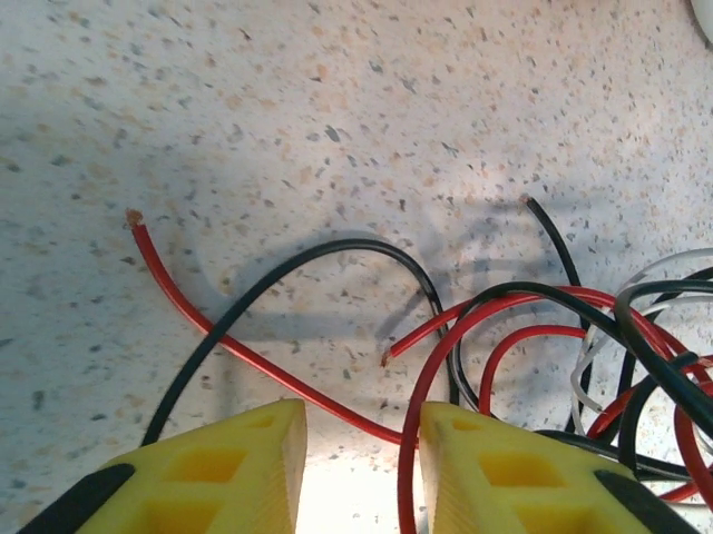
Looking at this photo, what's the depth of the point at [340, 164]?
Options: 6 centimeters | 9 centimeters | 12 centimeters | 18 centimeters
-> 12 centimeters
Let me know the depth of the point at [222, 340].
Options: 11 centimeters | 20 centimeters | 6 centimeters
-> 11 centimeters
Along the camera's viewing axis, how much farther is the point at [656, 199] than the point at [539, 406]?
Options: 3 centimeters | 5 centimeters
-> 3 centimeters
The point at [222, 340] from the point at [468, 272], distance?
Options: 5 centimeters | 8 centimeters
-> 8 centimeters
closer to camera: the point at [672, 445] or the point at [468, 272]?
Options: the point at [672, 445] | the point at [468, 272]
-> the point at [468, 272]
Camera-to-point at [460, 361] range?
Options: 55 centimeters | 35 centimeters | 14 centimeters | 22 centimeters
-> 14 centimeters
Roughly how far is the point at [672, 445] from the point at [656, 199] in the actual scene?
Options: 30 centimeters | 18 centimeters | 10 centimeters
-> 10 centimeters
